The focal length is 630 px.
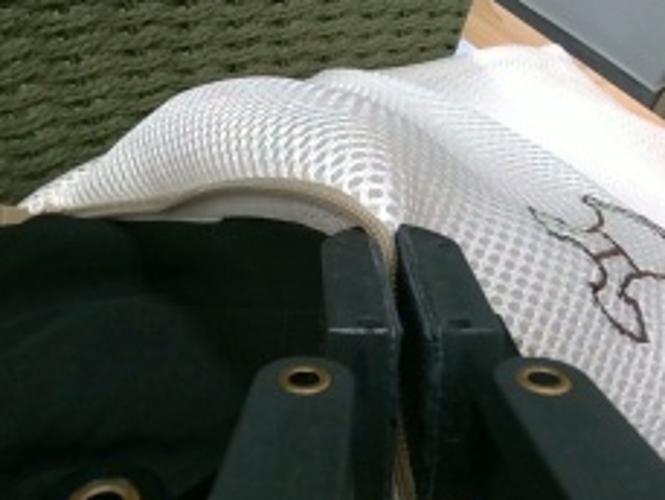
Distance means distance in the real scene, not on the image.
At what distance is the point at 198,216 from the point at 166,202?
0.034ft

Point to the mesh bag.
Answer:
(529, 196)

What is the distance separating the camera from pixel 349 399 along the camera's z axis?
6.8 centimetres

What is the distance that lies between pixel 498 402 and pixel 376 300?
0.023 m

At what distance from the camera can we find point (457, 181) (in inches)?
6.51

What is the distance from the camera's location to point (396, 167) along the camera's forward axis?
14.5 cm

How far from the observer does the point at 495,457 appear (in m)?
0.071

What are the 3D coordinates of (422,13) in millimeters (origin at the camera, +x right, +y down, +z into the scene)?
(52, -135, 358)

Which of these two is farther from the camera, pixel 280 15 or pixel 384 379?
pixel 280 15

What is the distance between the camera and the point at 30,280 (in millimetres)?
182

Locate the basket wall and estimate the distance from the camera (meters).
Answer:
[10,65], 0.235 meters

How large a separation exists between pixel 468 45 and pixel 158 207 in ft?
1.054

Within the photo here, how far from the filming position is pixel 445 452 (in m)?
0.078

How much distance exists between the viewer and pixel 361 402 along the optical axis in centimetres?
7.9

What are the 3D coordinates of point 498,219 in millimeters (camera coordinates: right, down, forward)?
(42, -8, 162)

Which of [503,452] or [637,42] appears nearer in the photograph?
[503,452]

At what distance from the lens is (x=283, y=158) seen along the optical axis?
0.143m

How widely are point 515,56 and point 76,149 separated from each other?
274mm

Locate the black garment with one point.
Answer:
(47, 338)

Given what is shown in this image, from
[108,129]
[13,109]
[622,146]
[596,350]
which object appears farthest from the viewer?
[622,146]
